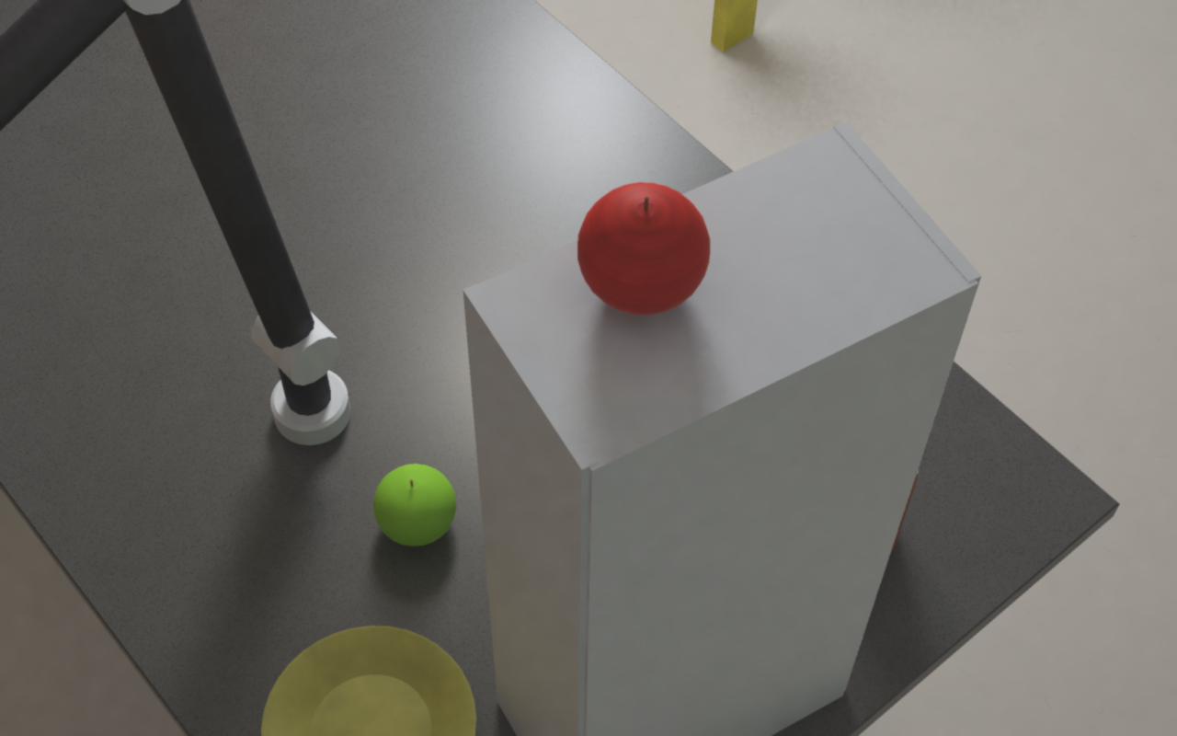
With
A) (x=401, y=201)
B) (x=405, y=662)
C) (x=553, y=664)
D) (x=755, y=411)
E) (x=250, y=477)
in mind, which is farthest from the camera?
(x=401, y=201)

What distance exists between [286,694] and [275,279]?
0.395 m

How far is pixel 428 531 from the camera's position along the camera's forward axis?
168.7cm

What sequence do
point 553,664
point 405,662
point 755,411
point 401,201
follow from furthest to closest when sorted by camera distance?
point 401,201
point 405,662
point 553,664
point 755,411

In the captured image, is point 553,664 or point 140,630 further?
point 140,630

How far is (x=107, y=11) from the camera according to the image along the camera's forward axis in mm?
1232

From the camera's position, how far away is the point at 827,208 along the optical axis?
1138mm

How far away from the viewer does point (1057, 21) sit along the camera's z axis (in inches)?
134.91

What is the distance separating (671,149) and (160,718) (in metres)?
1.208

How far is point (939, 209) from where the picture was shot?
3.148m

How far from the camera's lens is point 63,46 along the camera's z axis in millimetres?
1231

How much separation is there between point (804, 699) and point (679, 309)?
0.625 metres

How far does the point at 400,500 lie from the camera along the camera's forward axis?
167.9 centimetres

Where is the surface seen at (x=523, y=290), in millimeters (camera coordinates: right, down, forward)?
(-42, -50, 1097)

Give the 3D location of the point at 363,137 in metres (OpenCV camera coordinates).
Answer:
(-0.269, -0.276, 2.045)

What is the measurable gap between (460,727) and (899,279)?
71.6cm

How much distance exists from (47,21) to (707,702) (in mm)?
759

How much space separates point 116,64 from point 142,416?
0.526 m

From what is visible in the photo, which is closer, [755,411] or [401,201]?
[755,411]

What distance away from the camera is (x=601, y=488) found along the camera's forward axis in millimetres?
1045

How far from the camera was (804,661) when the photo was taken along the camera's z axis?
4.939 ft

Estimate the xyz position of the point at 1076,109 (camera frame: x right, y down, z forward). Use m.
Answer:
(0.941, -0.500, 3.293)

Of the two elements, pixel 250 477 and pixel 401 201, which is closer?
pixel 250 477
